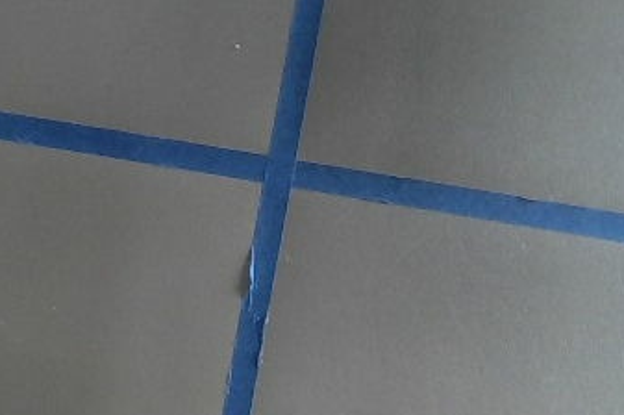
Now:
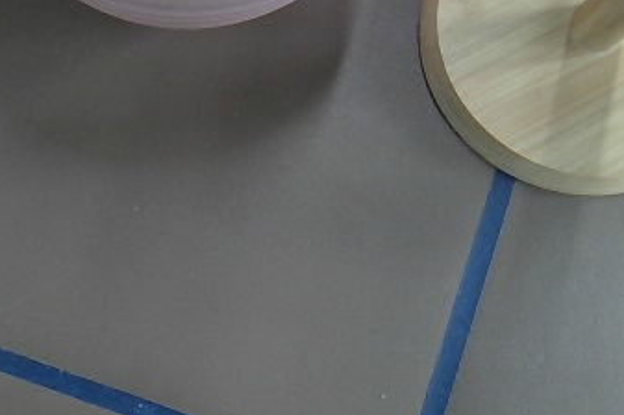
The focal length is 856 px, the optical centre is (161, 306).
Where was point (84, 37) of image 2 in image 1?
out of view
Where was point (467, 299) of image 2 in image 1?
out of view
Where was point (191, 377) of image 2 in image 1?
[0, 65]
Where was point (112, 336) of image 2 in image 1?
out of view
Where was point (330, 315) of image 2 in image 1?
out of view
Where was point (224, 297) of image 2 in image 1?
out of view
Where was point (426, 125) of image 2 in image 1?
out of view
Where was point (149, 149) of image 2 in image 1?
out of view
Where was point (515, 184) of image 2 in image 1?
out of view
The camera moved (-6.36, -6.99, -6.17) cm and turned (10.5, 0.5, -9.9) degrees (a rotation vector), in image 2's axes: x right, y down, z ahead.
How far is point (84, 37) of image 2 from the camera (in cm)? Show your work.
In image 1: out of view, so can't triangulate
Depth ≈ 40.7 cm
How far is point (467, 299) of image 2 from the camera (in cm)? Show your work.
In image 1: out of view, so can't triangulate
Depth ≈ 38.7 cm
